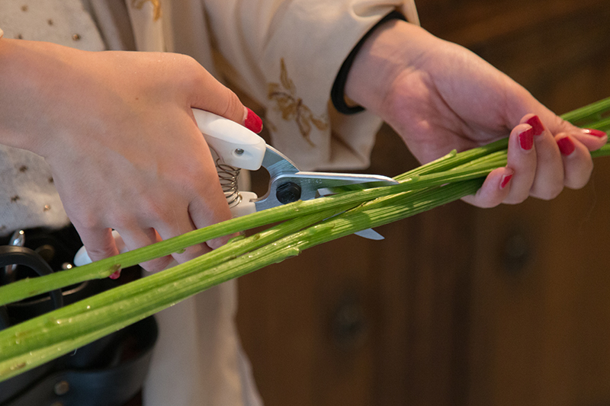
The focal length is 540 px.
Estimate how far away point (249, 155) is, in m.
0.272
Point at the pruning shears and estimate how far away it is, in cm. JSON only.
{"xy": [277, 166], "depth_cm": 28.7}
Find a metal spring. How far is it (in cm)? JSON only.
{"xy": [229, 182], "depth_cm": 29.3}
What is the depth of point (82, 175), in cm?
24.9
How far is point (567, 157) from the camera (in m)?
0.363
